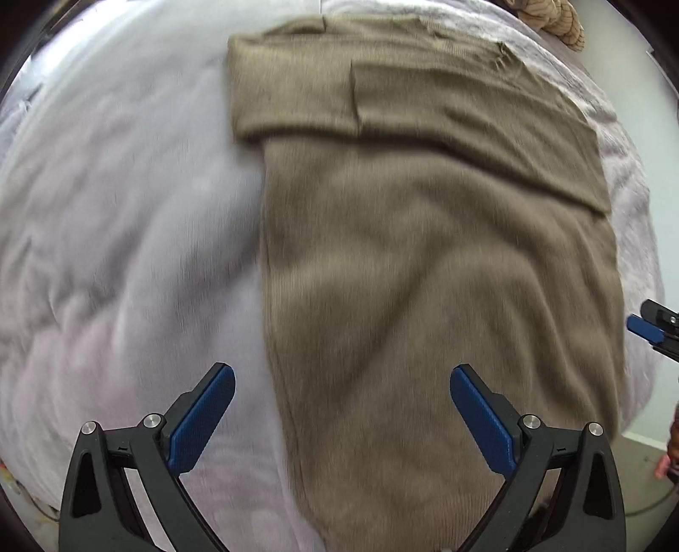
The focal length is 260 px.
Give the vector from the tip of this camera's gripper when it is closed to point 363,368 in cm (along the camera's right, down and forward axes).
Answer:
(1.2, 0.9, 1.0)

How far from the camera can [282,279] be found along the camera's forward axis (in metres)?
0.138

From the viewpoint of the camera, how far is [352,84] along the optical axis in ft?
0.509

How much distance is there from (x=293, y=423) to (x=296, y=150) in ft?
0.521

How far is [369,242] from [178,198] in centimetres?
12.4

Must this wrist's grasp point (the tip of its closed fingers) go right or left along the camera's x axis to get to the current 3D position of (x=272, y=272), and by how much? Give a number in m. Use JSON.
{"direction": "left", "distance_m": 0.037}

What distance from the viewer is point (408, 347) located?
0.478ft

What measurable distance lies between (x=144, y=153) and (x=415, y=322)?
222 mm

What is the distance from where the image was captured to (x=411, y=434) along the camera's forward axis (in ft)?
0.464

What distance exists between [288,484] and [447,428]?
10.8 centimetres

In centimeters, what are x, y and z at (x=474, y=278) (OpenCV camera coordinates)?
(8.6, -0.7, 15.5)

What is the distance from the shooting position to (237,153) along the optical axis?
0.467 ft

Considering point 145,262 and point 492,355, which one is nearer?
point 145,262

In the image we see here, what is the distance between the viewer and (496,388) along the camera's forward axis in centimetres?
15.0

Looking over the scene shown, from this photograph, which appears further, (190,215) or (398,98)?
(398,98)

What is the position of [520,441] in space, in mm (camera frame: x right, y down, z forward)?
(53, 45, 55)

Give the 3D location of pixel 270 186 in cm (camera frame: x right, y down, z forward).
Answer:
(-4.1, -5.9, 13.7)

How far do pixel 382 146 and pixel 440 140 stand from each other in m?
0.050

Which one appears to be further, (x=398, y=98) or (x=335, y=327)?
(x=398, y=98)

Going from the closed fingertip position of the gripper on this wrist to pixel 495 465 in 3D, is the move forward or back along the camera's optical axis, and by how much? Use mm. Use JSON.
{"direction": "back", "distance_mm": 72}

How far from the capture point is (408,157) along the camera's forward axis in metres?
0.154

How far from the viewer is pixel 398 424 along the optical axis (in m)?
0.141

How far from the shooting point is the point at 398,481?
13.6cm

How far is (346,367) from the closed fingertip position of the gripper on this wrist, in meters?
0.011

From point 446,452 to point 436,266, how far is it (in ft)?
0.407
